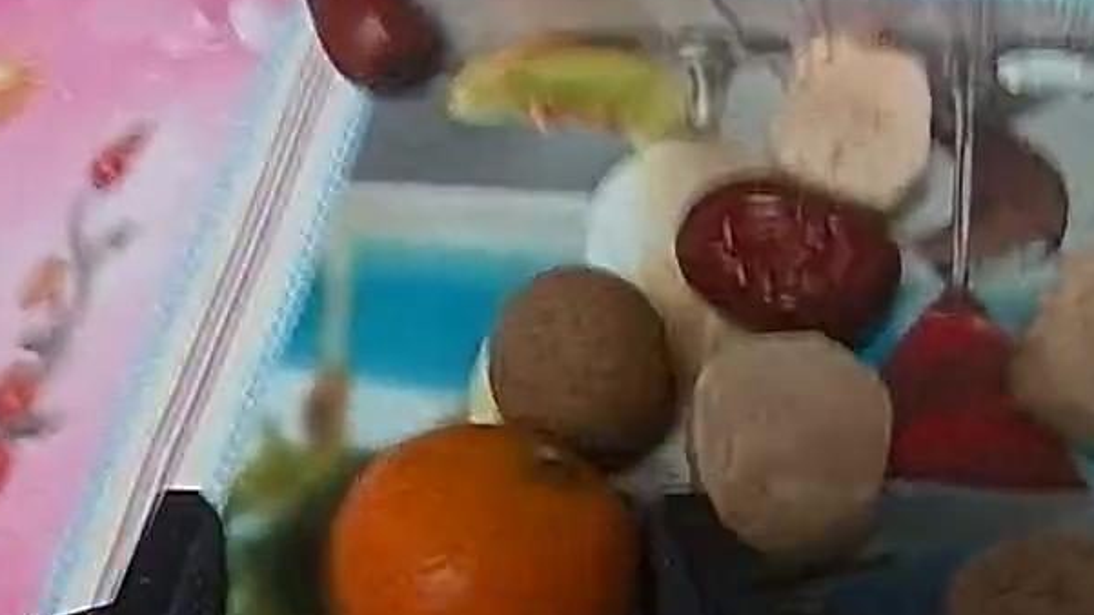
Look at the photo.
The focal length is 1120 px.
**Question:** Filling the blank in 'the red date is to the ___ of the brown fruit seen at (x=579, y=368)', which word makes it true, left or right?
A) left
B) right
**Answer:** B) right

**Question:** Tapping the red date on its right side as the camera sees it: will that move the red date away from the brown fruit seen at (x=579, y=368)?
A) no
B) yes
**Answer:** A) no

